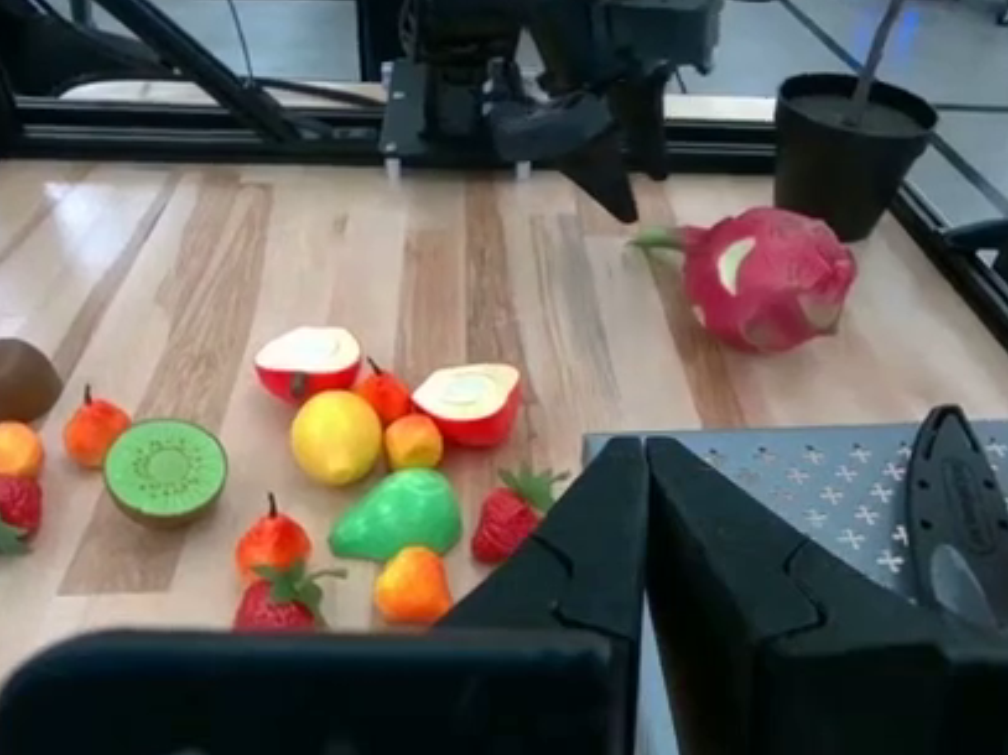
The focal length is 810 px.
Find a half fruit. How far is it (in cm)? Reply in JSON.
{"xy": [471, 394], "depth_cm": 42.0}
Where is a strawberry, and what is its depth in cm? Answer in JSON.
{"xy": [521, 501], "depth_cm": 37.3}
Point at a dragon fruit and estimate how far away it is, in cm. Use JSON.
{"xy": [769, 263], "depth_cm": 45.3}
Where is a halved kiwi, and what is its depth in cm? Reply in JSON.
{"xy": [167, 454], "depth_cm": 36.4}
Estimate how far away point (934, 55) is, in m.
3.654
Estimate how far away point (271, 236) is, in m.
0.576
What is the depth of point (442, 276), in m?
0.554
